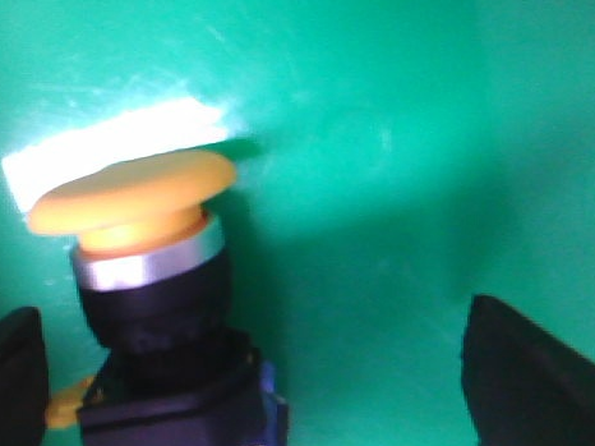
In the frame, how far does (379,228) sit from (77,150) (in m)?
0.069

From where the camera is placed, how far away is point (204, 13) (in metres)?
0.130

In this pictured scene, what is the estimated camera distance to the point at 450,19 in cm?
13.1

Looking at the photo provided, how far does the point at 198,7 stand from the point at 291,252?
5.7 centimetres

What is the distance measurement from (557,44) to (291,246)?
0.070 meters

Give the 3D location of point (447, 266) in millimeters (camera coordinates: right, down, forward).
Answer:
(33, 9, 141)

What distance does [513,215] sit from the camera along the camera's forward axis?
5.50 inches

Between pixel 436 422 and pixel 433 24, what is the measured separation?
87 mm

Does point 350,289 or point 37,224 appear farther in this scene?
point 350,289

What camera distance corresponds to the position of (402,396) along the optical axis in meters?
0.147

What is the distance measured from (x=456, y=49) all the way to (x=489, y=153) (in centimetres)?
2.3

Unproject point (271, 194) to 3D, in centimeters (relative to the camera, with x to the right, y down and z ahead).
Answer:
(-0.6, -0.6, 13.8)

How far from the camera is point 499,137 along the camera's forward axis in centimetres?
13.6

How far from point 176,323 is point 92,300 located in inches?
0.61

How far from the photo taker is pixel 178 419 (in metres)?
0.109

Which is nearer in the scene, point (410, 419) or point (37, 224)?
point (37, 224)

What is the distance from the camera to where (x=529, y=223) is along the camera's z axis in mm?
140

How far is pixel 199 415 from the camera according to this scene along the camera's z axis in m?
0.109

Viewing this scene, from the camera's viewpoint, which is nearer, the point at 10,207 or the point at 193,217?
the point at 193,217

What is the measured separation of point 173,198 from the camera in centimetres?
10.7

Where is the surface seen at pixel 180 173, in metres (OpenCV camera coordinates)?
(-0.021, -0.009, 0.110)
